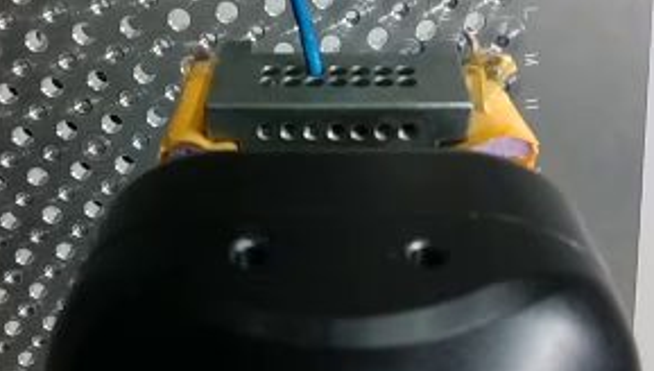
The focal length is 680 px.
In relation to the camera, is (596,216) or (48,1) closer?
(48,1)

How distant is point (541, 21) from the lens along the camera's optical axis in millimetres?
282

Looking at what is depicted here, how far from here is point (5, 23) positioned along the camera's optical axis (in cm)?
27.7

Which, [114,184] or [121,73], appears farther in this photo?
[114,184]

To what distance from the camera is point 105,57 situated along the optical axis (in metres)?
0.284

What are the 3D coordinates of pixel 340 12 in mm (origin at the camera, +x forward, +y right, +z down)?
(278, 6, -71)

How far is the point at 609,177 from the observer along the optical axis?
31.7 centimetres

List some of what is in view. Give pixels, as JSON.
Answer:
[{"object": "connector", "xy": [333, 89]}]

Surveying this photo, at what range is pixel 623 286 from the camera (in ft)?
1.137

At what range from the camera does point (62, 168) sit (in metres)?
0.307

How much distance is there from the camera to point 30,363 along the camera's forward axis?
1.173ft

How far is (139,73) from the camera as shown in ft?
0.947

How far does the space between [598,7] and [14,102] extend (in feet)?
0.821

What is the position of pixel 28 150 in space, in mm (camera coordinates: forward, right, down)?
(302, -134, -16)

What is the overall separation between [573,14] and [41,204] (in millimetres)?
250

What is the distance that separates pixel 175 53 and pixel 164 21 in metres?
0.014

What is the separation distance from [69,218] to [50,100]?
5.9cm

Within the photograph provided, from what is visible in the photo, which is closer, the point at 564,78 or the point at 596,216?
the point at 564,78
